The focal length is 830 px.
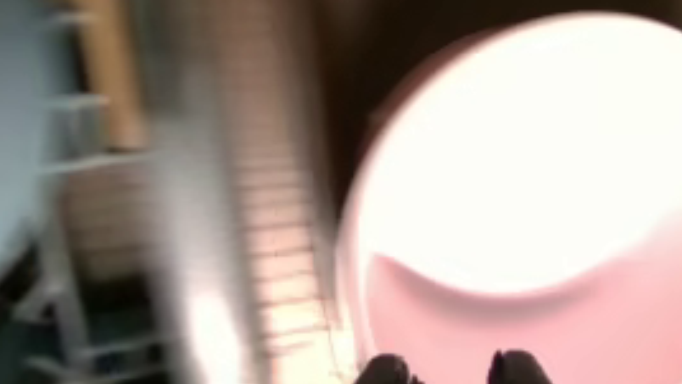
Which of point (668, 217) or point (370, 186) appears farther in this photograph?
point (668, 217)

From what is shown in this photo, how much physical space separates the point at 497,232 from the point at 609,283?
0.039 metres

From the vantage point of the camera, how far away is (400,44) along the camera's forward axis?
8.88 inches

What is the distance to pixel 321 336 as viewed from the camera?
255 mm

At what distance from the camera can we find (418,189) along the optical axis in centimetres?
23.6

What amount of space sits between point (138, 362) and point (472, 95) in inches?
4.51

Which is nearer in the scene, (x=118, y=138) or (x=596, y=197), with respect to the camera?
(x=118, y=138)

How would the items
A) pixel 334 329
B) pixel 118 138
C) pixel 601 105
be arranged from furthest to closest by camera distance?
pixel 334 329 → pixel 601 105 → pixel 118 138

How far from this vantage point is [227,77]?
0.722 feet

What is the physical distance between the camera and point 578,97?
23.2 cm

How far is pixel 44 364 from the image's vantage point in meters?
0.229

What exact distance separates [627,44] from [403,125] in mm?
61

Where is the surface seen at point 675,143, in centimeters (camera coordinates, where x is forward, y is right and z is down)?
(22.2, 9.3, -1.3)

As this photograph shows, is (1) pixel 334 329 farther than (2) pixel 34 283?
Yes

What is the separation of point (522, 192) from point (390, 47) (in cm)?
6.1

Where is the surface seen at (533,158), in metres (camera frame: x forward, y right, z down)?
(0.241, 0.057, -0.010)

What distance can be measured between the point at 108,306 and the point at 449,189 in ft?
0.318

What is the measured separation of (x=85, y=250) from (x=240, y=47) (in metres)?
0.065

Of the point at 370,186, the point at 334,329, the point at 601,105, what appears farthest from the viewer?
the point at 334,329

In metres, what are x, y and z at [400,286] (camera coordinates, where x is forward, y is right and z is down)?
(0.239, 0.018, 0.026)

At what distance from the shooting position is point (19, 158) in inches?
6.16

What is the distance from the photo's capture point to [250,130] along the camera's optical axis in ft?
0.744

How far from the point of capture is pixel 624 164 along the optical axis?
24.4 centimetres
